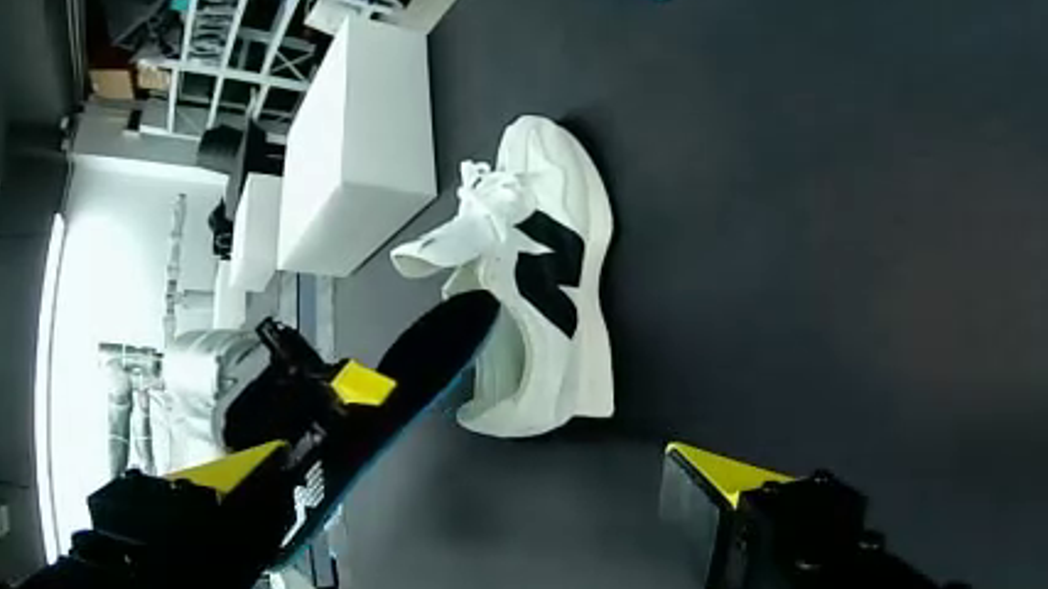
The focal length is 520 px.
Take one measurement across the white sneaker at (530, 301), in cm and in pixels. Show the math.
Actual span ≈ 24.1 cm
Endpoints: (473, 163), (579, 416)
Apparent span = √((579 − 473)² + (416 − 163)²) = 274 px
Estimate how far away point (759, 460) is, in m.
0.288
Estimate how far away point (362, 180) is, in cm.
64.3
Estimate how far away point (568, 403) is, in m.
0.389
